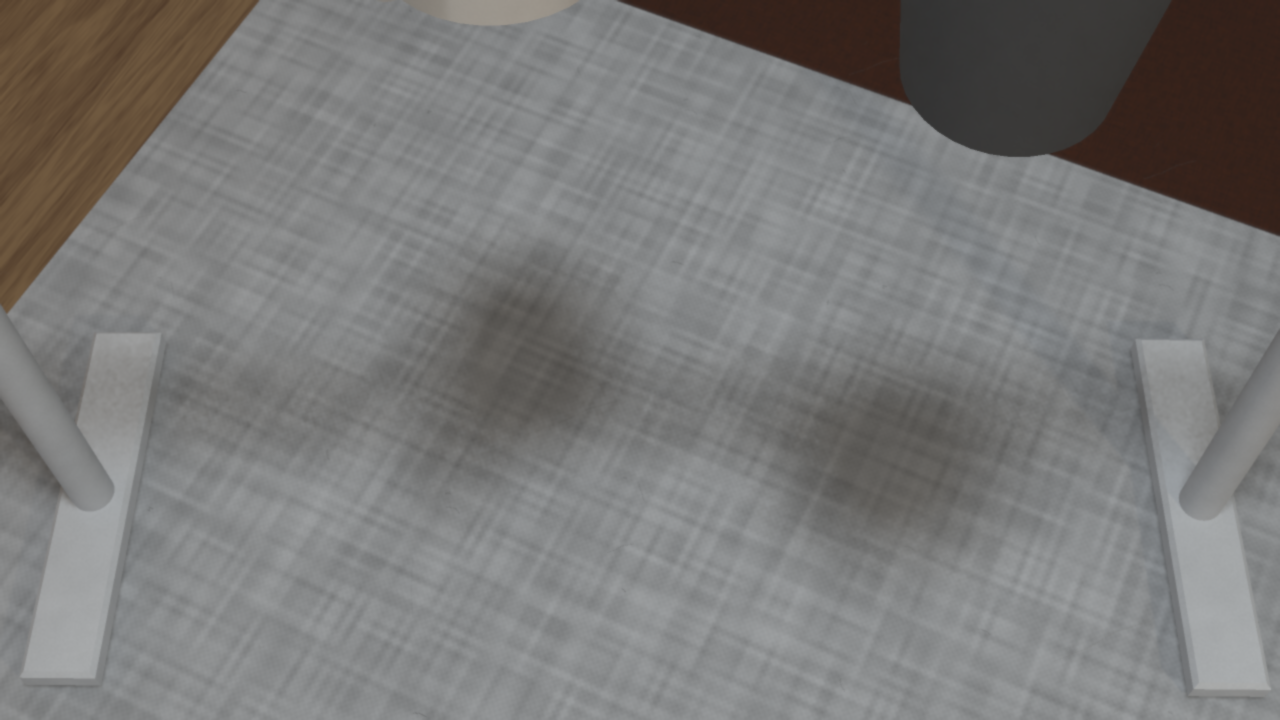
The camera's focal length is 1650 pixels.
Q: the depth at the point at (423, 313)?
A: 74.3 cm
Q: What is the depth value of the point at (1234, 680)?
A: 63.8 cm
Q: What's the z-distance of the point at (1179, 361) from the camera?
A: 71.2 cm
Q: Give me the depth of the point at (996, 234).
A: 76.3 cm
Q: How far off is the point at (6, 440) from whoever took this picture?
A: 71.2 cm
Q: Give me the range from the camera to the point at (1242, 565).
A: 66.3 cm
